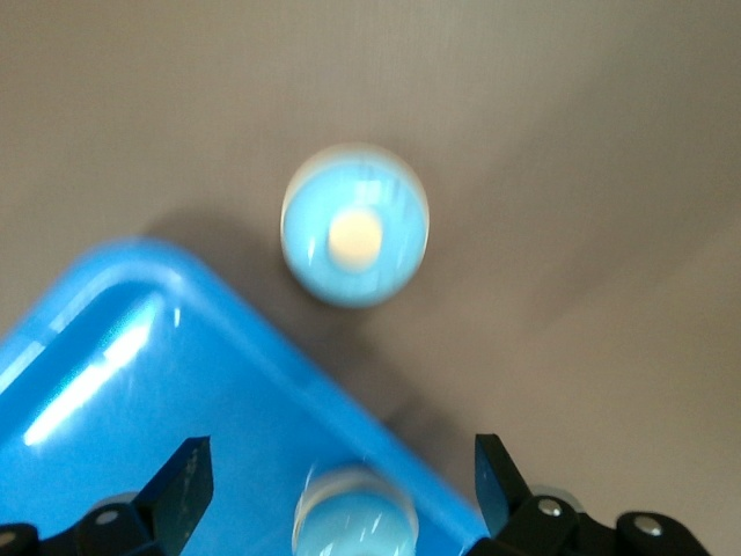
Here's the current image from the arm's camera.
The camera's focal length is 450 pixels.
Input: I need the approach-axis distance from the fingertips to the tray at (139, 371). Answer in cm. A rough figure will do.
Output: 5cm along the approach axis.
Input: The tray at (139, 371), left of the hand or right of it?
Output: It's left for the tray at (139, 371).
